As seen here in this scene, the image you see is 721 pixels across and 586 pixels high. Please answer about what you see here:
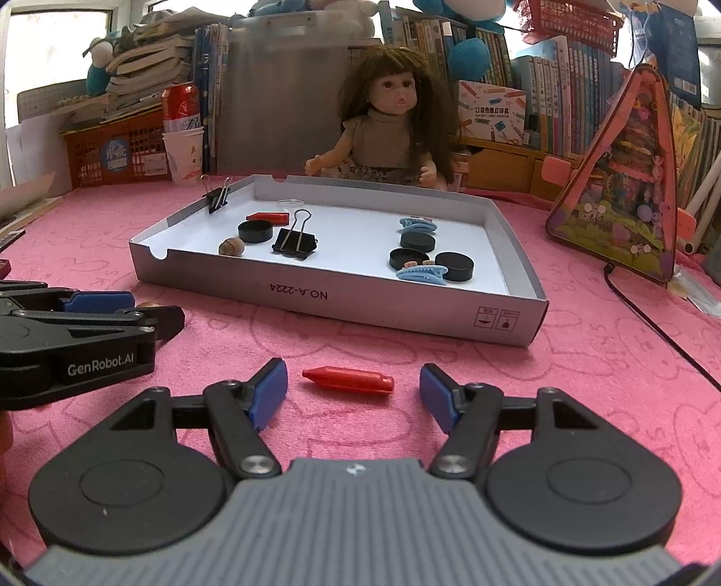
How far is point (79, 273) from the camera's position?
0.799 ft

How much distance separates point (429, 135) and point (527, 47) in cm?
33.0

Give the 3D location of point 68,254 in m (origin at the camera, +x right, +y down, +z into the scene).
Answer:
(-0.331, -0.038, 0.280)

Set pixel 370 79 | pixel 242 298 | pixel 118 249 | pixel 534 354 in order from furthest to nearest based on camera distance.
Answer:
pixel 370 79 > pixel 118 249 > pixel 242 298 > pixel 534 354

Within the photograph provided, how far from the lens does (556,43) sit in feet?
1.251

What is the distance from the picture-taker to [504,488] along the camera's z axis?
0.155 feet

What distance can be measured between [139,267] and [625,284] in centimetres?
46.5

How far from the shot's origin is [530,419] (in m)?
0.083

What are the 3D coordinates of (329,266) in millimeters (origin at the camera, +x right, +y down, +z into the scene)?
(-22, -17, 272)

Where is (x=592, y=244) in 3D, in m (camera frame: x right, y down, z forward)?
(0.283, -0.052, 0.329)

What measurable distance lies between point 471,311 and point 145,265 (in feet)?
0.767

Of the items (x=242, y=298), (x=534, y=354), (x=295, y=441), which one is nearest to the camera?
(x=295, y=441)

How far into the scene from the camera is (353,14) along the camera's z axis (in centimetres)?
44.5

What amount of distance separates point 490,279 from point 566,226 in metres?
0.175

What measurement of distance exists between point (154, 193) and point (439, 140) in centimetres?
45.9

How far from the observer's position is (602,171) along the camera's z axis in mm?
297

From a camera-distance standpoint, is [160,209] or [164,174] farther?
[164,174]

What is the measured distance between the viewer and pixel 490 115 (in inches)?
18.29

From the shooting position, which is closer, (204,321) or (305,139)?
(204,321)

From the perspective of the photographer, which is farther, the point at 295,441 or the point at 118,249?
the point at 118,249

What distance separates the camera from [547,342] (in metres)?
0.200

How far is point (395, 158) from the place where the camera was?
0.446m

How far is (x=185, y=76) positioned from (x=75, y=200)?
0.325 m
